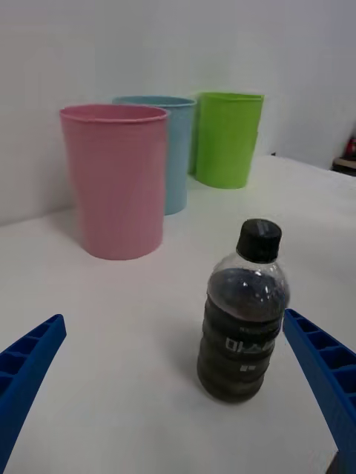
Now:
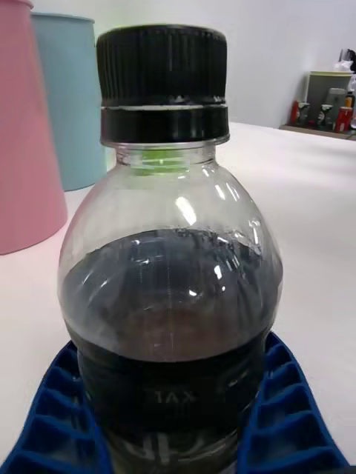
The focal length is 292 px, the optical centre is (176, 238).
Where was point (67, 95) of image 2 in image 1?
[171, 153]
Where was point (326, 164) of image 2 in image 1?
out of view
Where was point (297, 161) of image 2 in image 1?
[339, 205]
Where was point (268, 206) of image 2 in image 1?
[308, 245]
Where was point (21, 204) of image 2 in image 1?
[143, 230]
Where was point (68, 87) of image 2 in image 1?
[173, 149]
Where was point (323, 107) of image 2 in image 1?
out of view
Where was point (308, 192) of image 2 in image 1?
[342, 236]
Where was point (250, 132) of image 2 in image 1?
[302, 172]
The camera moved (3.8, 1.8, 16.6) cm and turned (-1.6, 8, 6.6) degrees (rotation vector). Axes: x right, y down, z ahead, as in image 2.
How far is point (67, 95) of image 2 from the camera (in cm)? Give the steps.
Match in image 1: (171, 153)
Lens distortion: small
Without the rotation = (171, 153) rotated by (1.6, -8, -6.6) degrees = (119, 146)
Disparity in x = 119 - 67 = 52 px
Pixels from centre = 119 - 176 = -57 px
Depth = (focal length · move right - pixels from centre · move ahead) / disparity = (292 · 3.8 - (-57) · 16.6) / 52 = (1109.6 - (-946.2)) / 52 = 2055.8 / 52 = 39.5 cm
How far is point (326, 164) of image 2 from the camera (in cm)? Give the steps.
Match in image 1: out of view, so can't triangulate
Depth ≈ 57.7 cm
